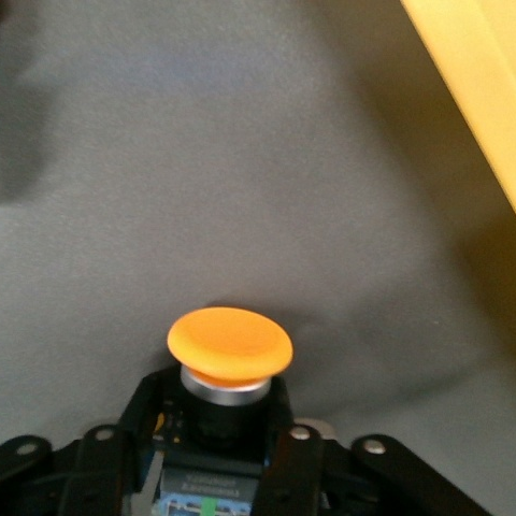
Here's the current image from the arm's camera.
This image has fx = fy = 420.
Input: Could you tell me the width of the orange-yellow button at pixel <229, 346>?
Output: around 3.9 centimetres
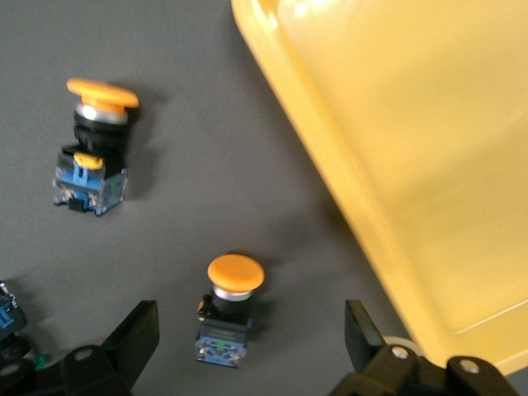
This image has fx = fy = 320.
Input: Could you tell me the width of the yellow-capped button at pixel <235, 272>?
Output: around 4.0 centimetres
